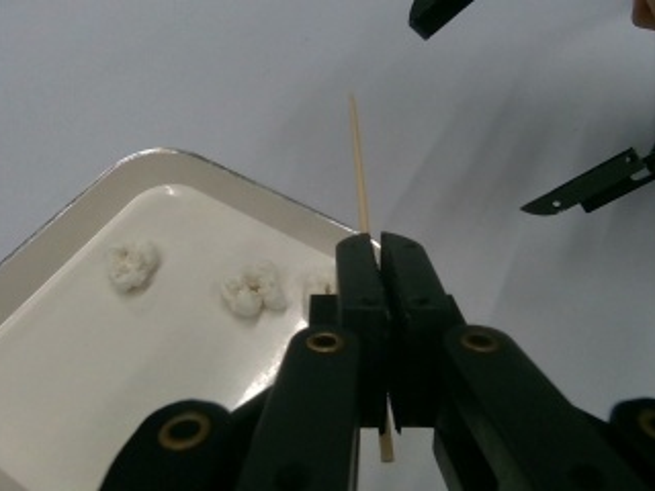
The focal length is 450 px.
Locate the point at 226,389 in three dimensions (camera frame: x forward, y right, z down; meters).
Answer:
(0.172, -0.039, 0.056)

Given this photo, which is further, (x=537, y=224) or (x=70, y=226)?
(x=537, y=224)

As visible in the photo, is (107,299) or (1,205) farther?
(1,205)

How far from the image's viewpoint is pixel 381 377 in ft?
0.260

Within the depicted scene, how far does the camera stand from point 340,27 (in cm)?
31.1

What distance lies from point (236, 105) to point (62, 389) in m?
0.174

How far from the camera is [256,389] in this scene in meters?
0.172

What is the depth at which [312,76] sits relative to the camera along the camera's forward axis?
0.280m

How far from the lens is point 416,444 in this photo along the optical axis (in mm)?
165

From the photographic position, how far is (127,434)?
0.531 ft

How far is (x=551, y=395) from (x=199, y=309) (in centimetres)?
15.6

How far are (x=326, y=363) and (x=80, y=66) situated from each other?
0.294 m

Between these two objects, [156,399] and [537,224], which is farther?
[537,224]

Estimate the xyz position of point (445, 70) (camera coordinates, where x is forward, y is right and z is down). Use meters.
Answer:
(0.288, 0.077, -0.114)

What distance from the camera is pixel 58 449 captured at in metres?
0.159

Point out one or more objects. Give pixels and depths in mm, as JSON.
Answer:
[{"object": "white tray", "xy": [27, 254], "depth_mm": 185}, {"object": "thin wooden skewer", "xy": [361, 166], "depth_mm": 234}]

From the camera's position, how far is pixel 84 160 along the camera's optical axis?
0.236 metres

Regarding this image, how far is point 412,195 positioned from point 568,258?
80 millimetres
